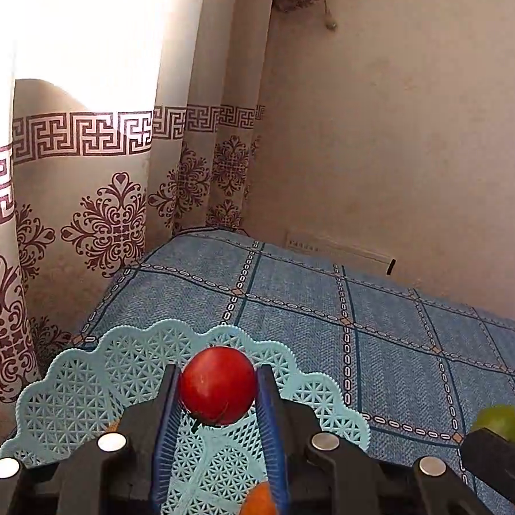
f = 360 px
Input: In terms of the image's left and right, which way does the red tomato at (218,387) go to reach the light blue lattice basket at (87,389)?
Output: left
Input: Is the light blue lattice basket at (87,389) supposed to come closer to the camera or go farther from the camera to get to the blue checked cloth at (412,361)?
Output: farther
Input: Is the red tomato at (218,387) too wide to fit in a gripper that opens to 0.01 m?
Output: yes
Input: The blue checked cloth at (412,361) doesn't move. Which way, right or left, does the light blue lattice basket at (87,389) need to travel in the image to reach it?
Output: right
